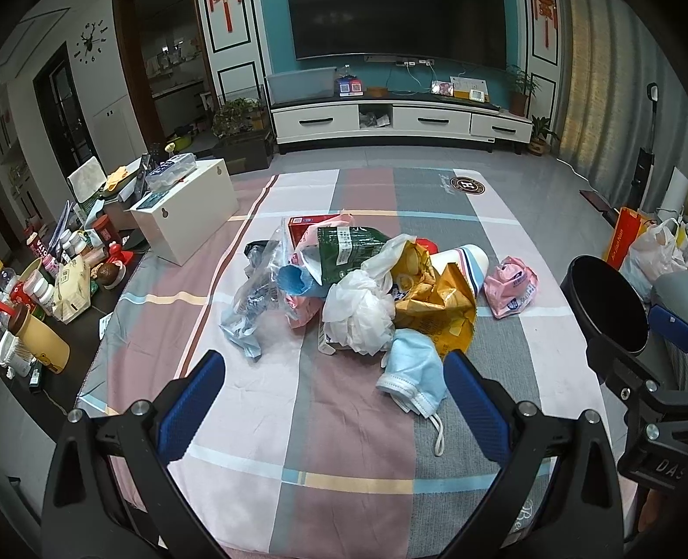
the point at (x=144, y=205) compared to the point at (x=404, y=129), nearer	The point at (x=144, y=205).
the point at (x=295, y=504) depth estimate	0.18 m.
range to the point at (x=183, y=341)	0.30 m.
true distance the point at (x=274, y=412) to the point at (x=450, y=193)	0.50 m.
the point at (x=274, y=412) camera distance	0.24 m.
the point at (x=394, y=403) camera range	0.24 m.
